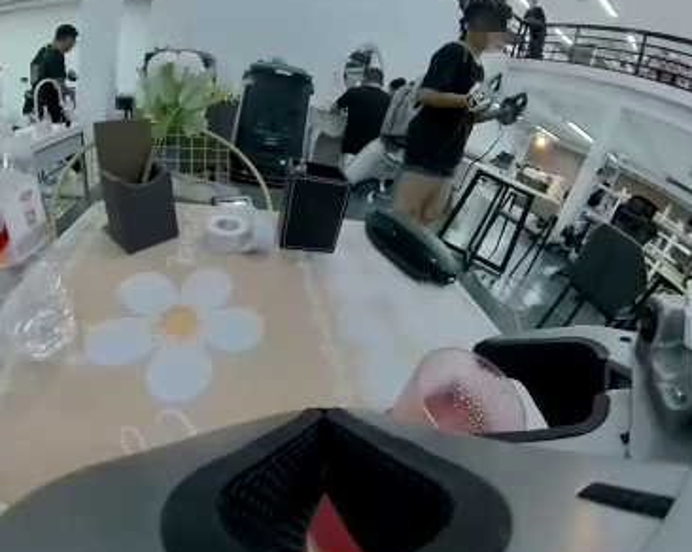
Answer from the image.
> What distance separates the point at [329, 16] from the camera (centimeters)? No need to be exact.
Maybe 218 cm.
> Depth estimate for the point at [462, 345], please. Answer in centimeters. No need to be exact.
Approximately 35 cm.
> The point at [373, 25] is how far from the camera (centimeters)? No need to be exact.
The depth is 239 cm.
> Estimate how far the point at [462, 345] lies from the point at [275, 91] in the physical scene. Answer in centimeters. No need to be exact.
Around 237 cm.
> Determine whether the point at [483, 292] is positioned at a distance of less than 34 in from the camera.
no
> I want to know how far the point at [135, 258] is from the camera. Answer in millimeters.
308 mm from the camera.
